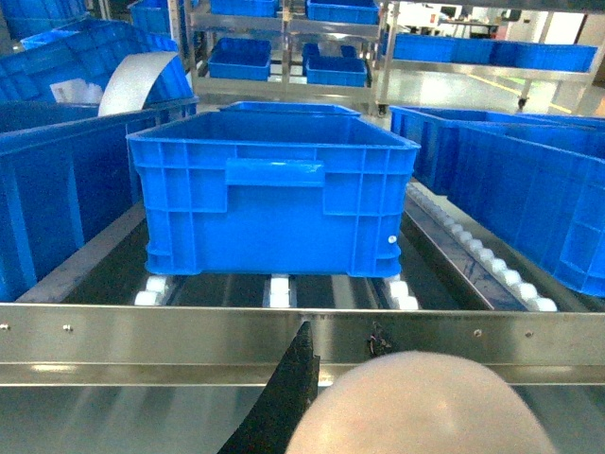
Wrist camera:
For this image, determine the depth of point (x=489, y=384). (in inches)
2.8

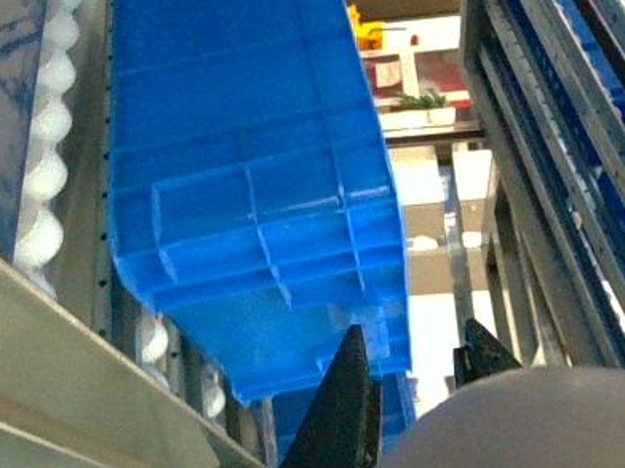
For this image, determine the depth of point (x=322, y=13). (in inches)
16.9

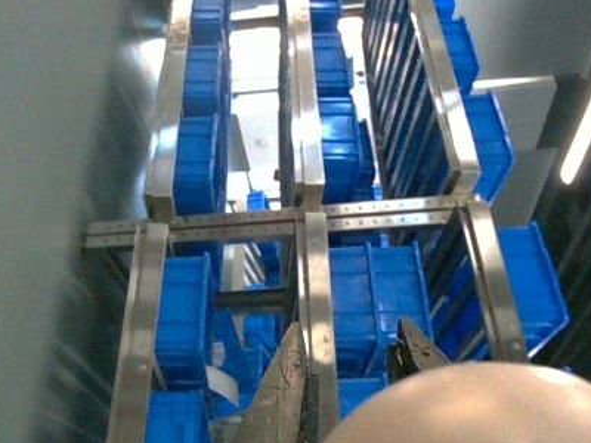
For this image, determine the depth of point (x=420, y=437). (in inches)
2.9

